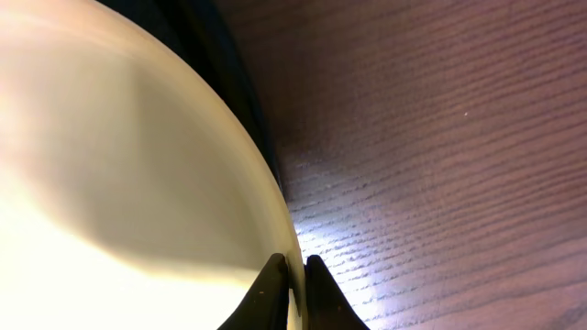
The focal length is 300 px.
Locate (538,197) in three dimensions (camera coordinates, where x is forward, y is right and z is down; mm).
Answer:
(127, 105, 14)

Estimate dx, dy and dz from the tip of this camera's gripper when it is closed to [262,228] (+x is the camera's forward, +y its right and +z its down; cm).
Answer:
(0.8, -1.1, -1.2)

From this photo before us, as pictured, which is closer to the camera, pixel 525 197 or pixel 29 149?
pixel 29 149

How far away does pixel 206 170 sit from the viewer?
10.3cm

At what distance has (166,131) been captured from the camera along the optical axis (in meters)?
0.10

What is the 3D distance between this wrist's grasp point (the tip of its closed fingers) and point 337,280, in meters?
0.04

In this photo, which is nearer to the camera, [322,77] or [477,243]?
[322,77]

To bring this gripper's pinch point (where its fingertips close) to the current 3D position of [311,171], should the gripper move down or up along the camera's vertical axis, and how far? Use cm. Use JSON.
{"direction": "up", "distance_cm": 3.1}

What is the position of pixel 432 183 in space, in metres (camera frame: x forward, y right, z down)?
(0.121, 0.055, 0.007)

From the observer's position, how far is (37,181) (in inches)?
4.03

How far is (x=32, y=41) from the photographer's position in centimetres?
8.8

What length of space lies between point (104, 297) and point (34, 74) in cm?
8.4

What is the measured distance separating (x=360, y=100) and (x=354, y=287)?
0.08 m

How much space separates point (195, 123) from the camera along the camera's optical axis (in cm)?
9.8

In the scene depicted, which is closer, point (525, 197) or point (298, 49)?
point (298, 49)

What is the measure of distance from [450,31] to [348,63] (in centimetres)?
4.0

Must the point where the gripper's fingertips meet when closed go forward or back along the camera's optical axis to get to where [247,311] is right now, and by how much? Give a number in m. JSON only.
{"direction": "back", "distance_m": 0.035}

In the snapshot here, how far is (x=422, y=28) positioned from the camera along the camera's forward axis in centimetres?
10.8

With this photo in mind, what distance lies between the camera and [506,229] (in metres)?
0.13

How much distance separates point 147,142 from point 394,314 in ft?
0.41

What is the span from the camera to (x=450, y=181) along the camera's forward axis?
0.12 m

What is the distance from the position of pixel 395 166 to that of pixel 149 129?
0.300 ft

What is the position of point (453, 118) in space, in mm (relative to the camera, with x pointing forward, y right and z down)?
(116, 62, -18)

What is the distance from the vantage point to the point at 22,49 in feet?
0.29

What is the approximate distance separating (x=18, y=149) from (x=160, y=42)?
0.203ft
